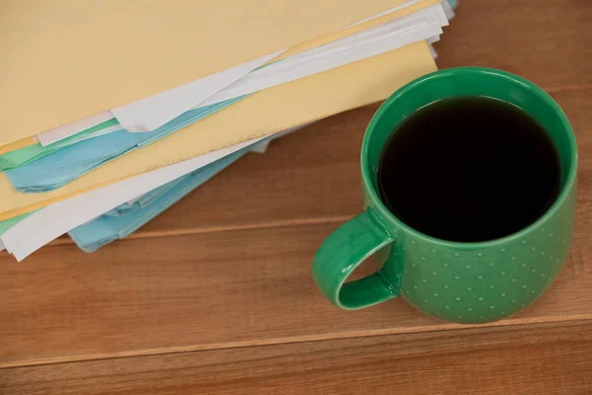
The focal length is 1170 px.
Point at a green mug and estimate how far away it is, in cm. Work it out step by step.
Location: (447, 261)
Edge pixels: (356, 308), (555, 103)
Apparent size = sqrt((555 - 356)^2 + (308 - 103)^2) = 286 px
Physical size ≈ 11.7 cm
Distance = focal length * physical size / apparent size = 1170 * 11.7 / 286 = 47.9 cm
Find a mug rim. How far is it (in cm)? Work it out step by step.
Location: (445, 75)
Edge pixels: (360, 158), (575, 154)
Apparent size = sqrt((575 - 360)^2 + (158 - 154)^2) = 215 px
Physical size ≈ 8.8 cm
Distance = focal length * physical size / apparent size = 1170 * 8.8 / 215 = 47.9 cm
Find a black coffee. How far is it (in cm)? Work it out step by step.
Location: (469, 170)
Edge pixels: (378, 172), (557, 168)
Apparent size = sqrt((557 - 378)^2 + (172 - 168)^2) = 179 px
Physical size ≈ 7.9 cm
Distance = focal length * physical size / apparent size = 1170 * 7.9 / 179 = 51.6 cm
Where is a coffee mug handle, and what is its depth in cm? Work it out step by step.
Location: (348, 260)
Edge pixels: (346, 309), (360, 213)
Apparent size = sqrt((360 - 346)^2 + (309 - 213)^2) = 97 px
Physical size ≈ 3.9 cm
Distance = focal length * physical size / apparent size = 1170 * 3.9 / 97 = 47.0 cm
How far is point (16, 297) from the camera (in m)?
0.57
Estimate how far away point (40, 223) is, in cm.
54.4
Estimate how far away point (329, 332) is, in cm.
53.9
